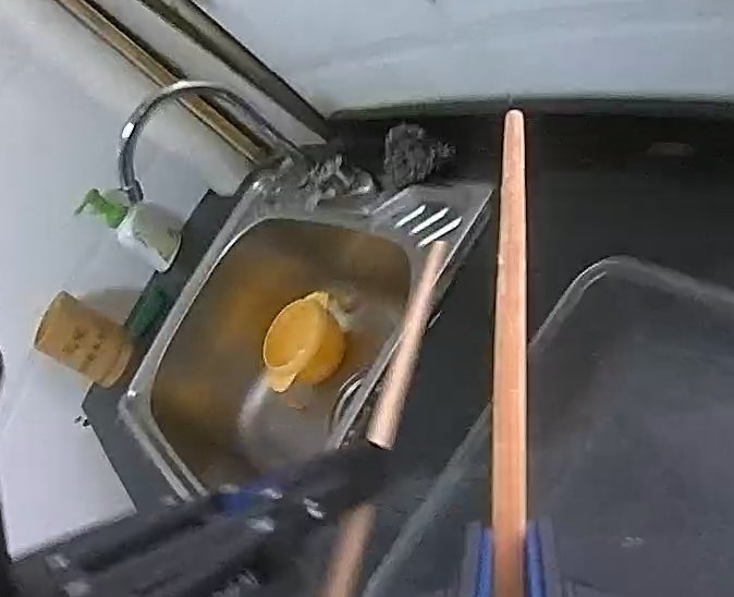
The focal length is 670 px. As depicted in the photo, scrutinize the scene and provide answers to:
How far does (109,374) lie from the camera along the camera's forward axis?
986 millimetres

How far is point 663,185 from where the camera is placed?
1.443ft

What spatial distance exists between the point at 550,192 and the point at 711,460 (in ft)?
0.895

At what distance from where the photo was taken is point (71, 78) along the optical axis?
0.940 meters

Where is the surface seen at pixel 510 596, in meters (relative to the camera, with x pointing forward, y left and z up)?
(0.109, -0.024, -0.053)

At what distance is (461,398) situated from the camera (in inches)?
18.34

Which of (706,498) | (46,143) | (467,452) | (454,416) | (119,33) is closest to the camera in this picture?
(706,498)

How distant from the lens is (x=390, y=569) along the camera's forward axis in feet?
1.209

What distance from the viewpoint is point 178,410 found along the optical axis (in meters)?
0.863

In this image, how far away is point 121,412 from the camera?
0.884 meters

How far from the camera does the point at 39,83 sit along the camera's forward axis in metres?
0.918

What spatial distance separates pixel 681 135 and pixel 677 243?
0.301ft

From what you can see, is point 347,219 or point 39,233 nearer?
point 347,219

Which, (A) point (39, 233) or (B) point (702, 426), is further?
(A) point (39, 233)

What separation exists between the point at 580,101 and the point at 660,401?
26.0 cm

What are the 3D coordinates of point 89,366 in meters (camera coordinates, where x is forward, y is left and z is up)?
(0.969, 0.433, -0.091)

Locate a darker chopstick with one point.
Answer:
(509, 342)

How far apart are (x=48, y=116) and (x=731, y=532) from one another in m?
1.035
